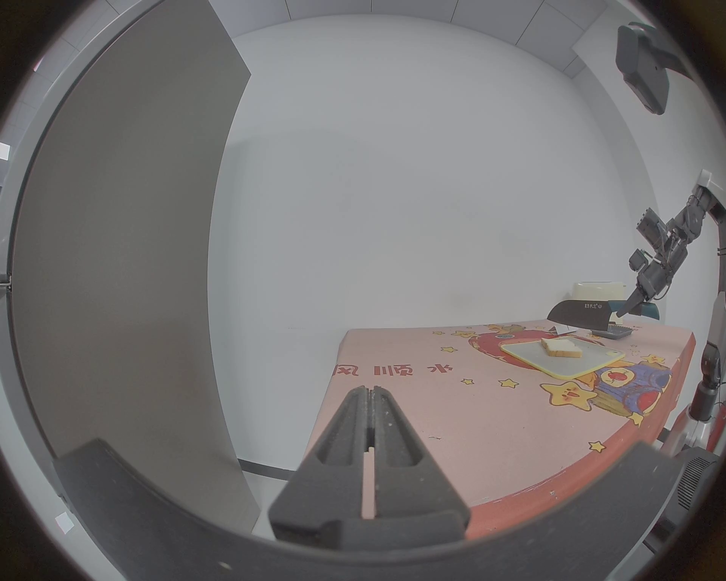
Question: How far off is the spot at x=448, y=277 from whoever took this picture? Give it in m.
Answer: That's 0.646 meters.

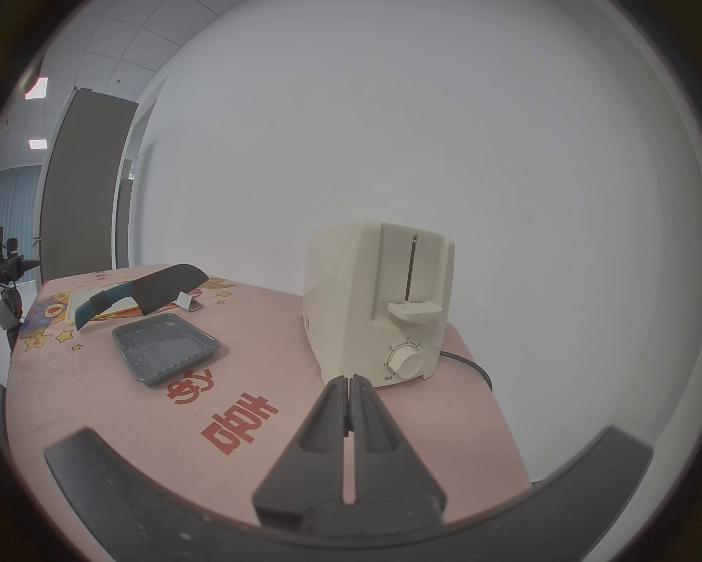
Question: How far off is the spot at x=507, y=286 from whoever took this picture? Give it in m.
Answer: That's 0.328 meters.

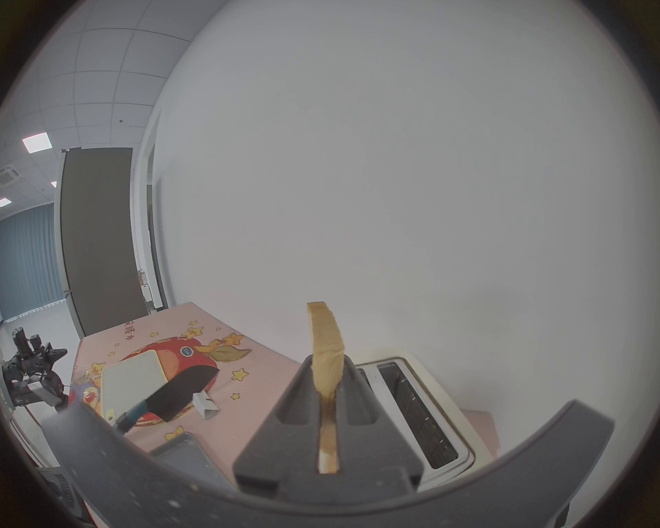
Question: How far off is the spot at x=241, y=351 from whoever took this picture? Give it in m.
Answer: That's 0.433 meters.

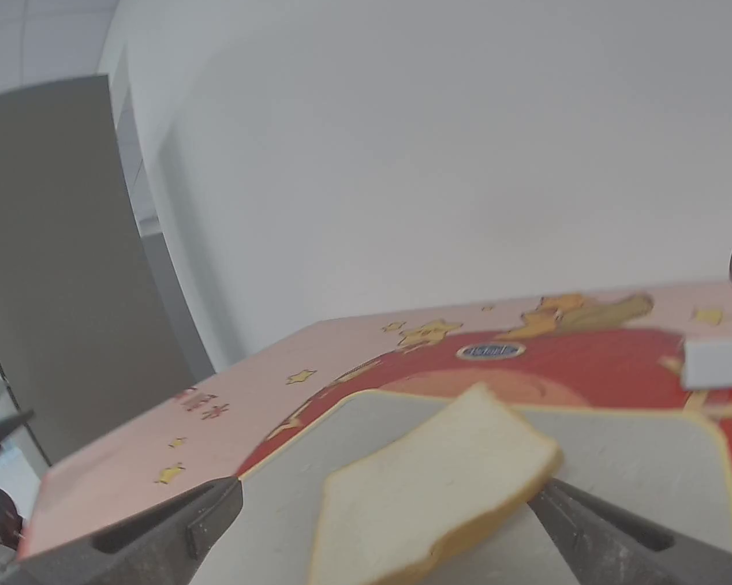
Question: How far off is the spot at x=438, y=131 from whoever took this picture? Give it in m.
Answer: That's 0.396 meters.

